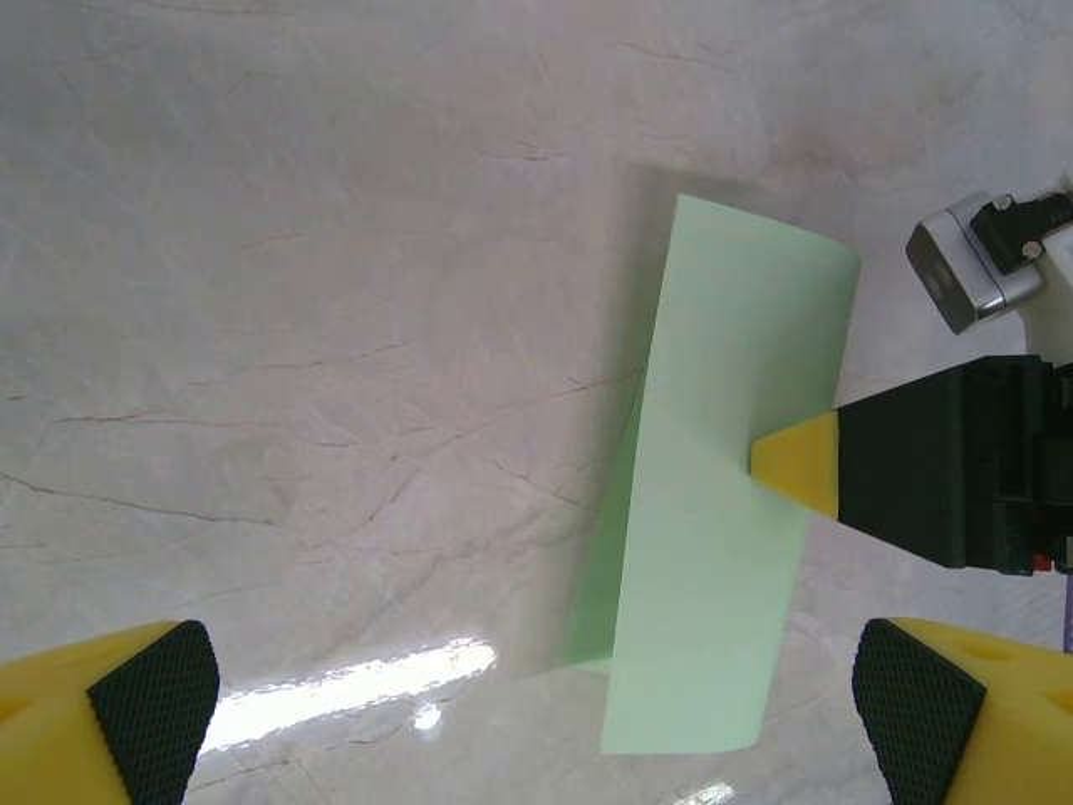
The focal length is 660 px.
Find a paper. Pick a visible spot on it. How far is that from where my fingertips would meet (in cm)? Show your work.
Where the fingertips would meet: pixel (532, 653), depth ≈ 9.3 cm
Paper: pixel (758, 289), depth ≈ 24.8 cm
Ahead = object depth − fingertip depth = 24.8 − 9.3 = 15.5 cm
Right of the fingertips ≈ 8.7 cm
Down from the fingertips ≈ -7.9 cm
Total distance = √(ahead² + right² + down²) = √(15.5² + 8.7² + (-7.9)²) = 19.5 cm
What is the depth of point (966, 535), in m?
0.19
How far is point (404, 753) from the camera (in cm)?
20.3
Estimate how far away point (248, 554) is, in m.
0.17
